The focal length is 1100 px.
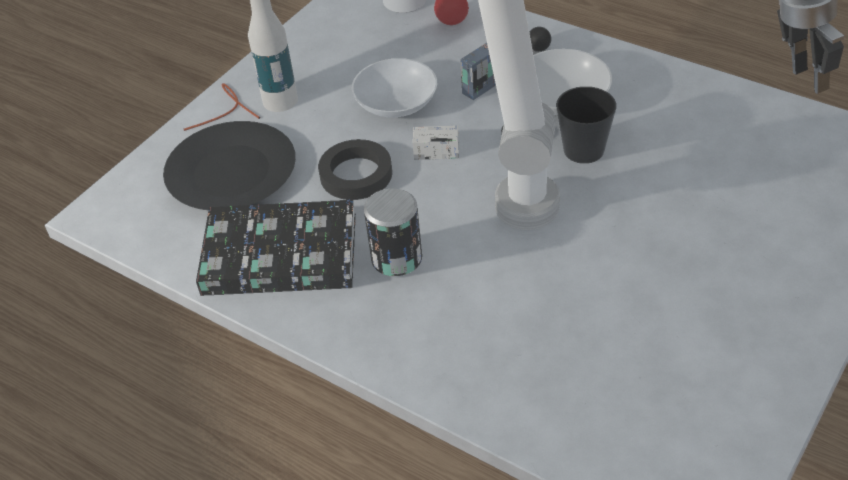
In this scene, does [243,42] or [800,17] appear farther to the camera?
[243,42]

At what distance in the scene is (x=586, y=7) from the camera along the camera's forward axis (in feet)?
9.975

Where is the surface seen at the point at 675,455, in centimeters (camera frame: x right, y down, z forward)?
(30.5, 26.1, 133.5)

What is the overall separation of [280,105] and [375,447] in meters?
0.689

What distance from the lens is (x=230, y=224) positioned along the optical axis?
5.309 ft

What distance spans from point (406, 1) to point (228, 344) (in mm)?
809

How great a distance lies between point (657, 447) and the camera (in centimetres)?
134.4

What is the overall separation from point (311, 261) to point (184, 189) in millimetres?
281

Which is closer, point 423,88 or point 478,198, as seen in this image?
point 478,198

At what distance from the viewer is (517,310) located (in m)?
1.509

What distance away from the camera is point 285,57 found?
1.777 meters

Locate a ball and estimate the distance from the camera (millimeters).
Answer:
[540,38], 1875 millimeters

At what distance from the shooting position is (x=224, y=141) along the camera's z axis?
1785 millimetres

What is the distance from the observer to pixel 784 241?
1564 mm

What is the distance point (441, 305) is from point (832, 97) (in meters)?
1.602

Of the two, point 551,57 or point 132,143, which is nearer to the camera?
point 551,57

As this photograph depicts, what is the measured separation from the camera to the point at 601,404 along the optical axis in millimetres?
1393

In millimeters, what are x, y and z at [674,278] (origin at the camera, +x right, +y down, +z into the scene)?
(348, 53, 1530)
